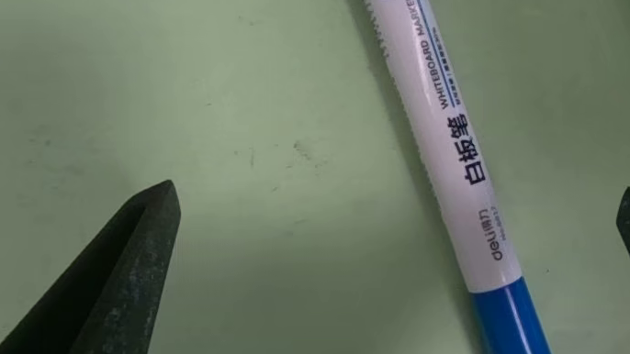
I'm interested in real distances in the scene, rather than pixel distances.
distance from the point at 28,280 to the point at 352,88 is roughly 10.6 centimetres
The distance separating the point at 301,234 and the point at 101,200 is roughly 5.7 centimetres.
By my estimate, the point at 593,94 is 17.0 centimetres from the camera.
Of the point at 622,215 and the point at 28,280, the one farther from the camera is the point at 28,280.
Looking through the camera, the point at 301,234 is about 16.9 centimetres away.
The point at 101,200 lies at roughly 17.0 centimetres from the camera.
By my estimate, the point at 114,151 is 17.1 centimetres from the camera.
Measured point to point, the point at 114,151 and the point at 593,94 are 13.9 centimetres apart.
